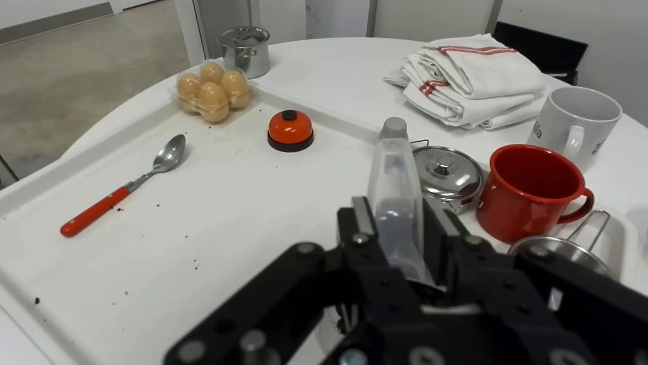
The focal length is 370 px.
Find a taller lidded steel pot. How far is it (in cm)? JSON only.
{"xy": [251, 58], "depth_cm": 68.7}
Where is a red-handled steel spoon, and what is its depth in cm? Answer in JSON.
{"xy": [132, 186], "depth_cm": 48.6}
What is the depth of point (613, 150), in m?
0.55
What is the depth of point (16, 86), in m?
2.30
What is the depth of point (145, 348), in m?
0.35
